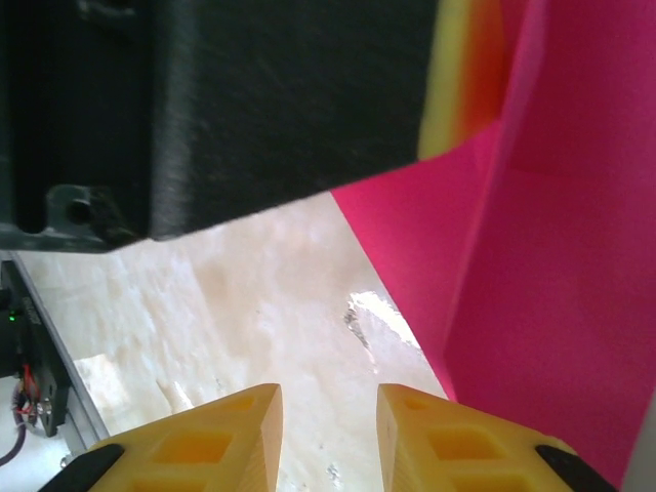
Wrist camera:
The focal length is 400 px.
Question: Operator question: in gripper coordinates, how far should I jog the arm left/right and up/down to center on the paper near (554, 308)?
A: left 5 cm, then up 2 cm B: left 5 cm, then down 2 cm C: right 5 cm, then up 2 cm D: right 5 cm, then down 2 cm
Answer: C

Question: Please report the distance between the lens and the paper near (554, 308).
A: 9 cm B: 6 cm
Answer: A

